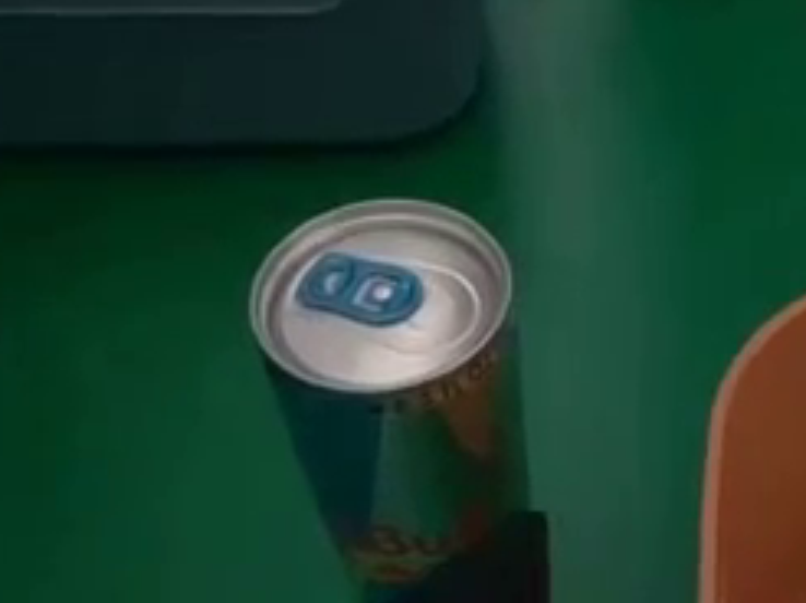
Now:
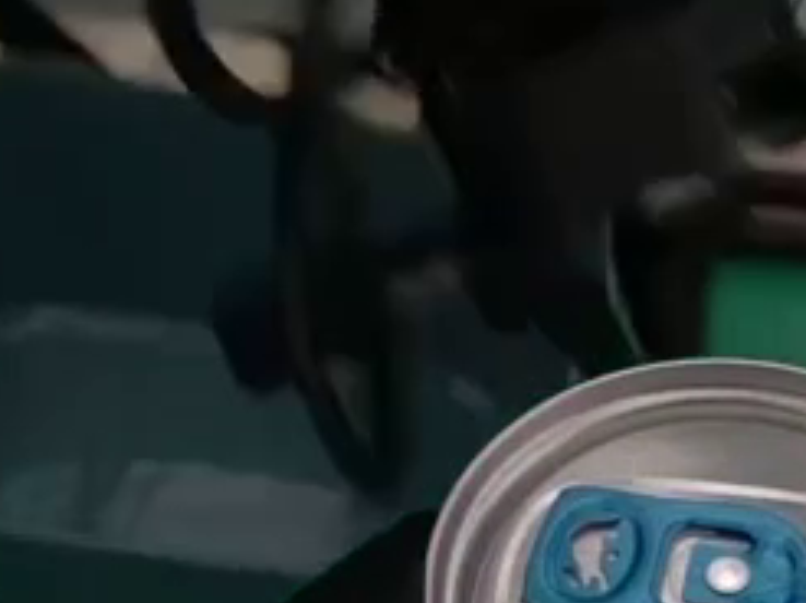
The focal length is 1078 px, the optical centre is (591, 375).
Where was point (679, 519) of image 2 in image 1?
moved
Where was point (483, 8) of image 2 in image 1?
moved
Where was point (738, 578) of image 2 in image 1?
moved
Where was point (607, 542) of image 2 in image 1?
moved
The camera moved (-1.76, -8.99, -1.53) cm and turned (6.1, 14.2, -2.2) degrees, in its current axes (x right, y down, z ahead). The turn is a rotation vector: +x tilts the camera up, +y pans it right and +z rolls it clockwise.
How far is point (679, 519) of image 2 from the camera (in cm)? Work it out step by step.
Same point in image 1: it moved, so can't triangulate
Depth: about 9.3 cm
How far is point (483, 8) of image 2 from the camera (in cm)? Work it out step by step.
Same point in image 1: it moved, so can't triangulate
Depth: about 23.7 cm
